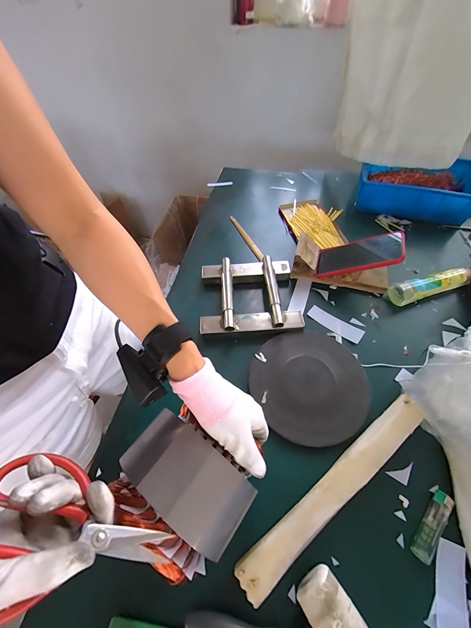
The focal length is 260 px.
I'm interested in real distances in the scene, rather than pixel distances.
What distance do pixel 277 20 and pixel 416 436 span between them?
3.847 ft

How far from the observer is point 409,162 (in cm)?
77.4

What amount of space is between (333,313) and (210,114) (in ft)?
4.304

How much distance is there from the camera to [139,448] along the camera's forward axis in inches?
11.11

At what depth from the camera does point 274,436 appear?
1.280 feet

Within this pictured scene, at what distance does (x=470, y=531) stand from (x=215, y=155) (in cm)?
161.5

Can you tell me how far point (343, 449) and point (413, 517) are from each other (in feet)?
0.364

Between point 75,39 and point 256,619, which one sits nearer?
point 256,619

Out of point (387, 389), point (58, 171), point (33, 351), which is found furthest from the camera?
point (387, 389)

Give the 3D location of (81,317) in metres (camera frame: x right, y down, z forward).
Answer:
(-0.245, 0.006, 0.414)

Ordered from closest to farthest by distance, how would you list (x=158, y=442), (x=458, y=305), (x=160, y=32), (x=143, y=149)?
(x=158, y=442)
(x=458, y=305)
(x=160, y=32)
(x=143, y=149)

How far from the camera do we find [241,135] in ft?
4.133

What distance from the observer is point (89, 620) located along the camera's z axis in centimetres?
29.1

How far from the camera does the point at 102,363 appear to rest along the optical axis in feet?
1.565

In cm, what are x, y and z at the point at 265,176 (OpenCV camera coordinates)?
(9.4, -43.3, 81.9)

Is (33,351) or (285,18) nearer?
(33,351)

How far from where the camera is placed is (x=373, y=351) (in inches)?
19.02

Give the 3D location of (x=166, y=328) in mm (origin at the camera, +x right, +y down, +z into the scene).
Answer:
(-71, 15, 271)

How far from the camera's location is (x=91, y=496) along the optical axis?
0.221 meters

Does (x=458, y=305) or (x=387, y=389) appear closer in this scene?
(x=387, y=389)

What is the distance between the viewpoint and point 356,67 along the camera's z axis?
58.1cm

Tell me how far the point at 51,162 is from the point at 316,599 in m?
0.495

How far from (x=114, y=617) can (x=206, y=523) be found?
0.182 metres
